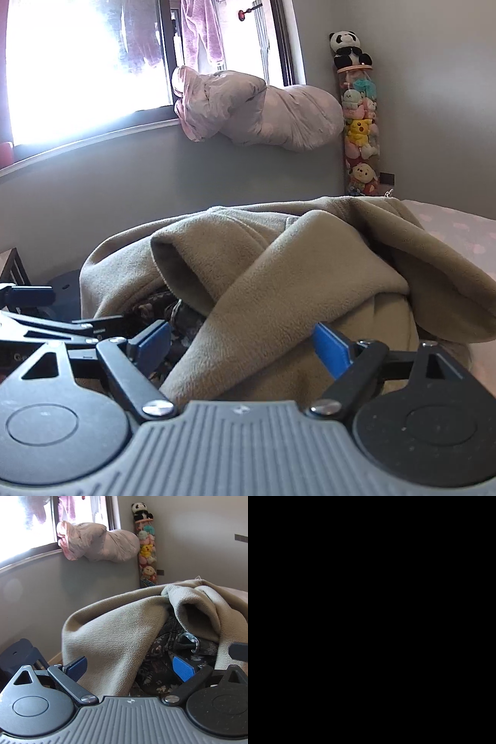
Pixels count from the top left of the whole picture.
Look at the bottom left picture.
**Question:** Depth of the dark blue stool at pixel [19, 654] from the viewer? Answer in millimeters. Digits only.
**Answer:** 631

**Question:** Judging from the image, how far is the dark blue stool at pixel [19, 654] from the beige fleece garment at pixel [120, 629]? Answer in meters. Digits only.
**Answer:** 0.749

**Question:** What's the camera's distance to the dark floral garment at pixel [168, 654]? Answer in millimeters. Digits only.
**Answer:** 195

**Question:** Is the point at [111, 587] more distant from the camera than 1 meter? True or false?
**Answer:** True

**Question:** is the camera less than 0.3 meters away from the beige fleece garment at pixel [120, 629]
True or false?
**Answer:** True

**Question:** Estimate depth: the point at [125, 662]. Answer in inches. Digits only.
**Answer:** 6.5

